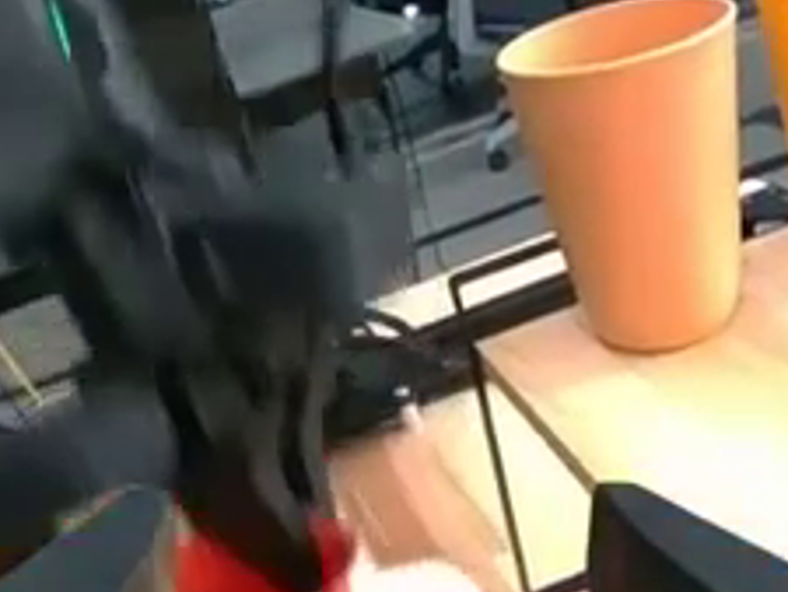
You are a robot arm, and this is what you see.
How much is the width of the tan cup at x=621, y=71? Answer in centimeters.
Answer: 7
